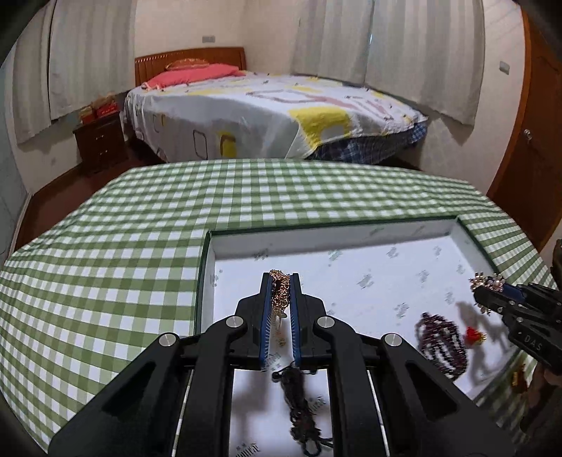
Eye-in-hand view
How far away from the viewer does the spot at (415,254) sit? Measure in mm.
226
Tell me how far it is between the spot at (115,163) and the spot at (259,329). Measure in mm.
2108
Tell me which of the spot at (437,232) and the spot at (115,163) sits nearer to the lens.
spot at (437,232)
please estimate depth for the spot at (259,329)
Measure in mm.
72
